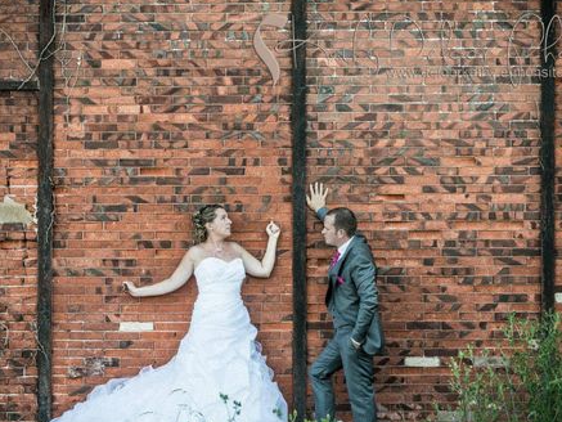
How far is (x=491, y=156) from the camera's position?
20.6 feet

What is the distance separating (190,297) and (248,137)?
1.42 metres

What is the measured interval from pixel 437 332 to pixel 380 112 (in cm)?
189

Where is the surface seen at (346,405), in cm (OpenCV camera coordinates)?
(54, 162, 617)

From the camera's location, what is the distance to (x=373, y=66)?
6.27 meters

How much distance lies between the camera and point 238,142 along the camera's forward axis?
6221mm

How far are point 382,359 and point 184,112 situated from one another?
2.63m

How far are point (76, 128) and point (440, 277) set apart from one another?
328cm

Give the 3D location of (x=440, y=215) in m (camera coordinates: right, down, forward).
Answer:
(1.33, 0.04, 6.24)

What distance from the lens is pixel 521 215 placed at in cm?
626

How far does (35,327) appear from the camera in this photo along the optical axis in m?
6.17

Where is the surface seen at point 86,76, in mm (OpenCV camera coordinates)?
(-1622, -1122, 6236)

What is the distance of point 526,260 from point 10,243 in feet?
14.1

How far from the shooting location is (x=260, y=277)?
612 centimetres

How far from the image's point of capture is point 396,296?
6224 mm

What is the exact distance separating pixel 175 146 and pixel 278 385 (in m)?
2.17

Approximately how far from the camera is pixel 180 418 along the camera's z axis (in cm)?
548

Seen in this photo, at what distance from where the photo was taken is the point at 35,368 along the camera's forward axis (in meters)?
6.15
